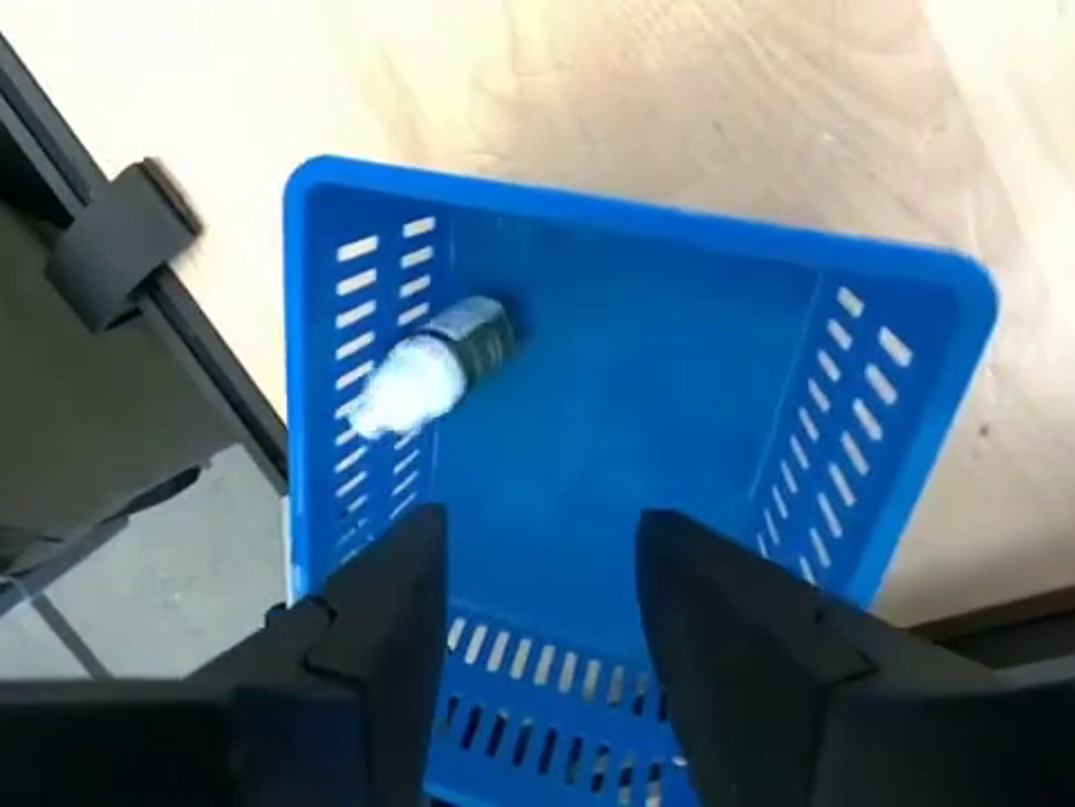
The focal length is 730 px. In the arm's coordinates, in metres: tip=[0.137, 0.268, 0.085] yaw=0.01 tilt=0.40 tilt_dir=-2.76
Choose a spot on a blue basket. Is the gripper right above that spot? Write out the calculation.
Blue basket: at (646, 382)
Spot straight below the gripper: (640, 327)
Gap right in the image ≈ 0.003 m
Gap up in the image ≈ -0.014 m
Image right, in the arm's axes = (cos(yaw), sin(yaw)) = (cos(0.01), sin(0.01)) = (1.000, 0.010)
Image up, in the arm's axes = (-sin(yaw), cos(yaw)) = (-0.010, 1.000)
Move = gap right * image right + gap up * image up = 0.003 * (1.000, 0.010) + (-0.014) * (-0.010, 1.000) = (0.003, -0.014) m
Target = tip + move = (0.137, 0.268) + (0.003, -0.014) = (0.140, 0.254) m
Distance to move = sqrt(0.003^2 + (-0.014)^2) = 0.014 m
Lined up (within 0.02 m)? 0.014 < 0.02, so yes
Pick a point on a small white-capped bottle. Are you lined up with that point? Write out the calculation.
Small white-capped bottle: at (433, 370)
Spot straight below the gripper: (640, 327)
Gap right in the image ≈ -0.038 m
Gap up in the image ≈ -0.001 m
Image right, in the arm's axes = (cos(yaw), sin(yaw)) = (cos(0.01), sin(0.01)) = (1.000, 0.010)
Image up, in the arm's axes = (-sin(yaw), cos(yaw)) = (-0.010, 1.000)
Move = gap right * image right + gap up * image up = -0.038 * (1.000, 0.010) + (-0.001) * (-0.010, 1.000) = (-0.038, -0.001) m
Target = tip + move = (0.137, 0.268) + (-0.038, -0.001) = (0.099, 0.267) m
Distance to move = sqrt((-0.038)^2 + (-0.001)^2) = 0.038 m
Lined up (within 0.02 m)? 0.038 >= 0.02, so no
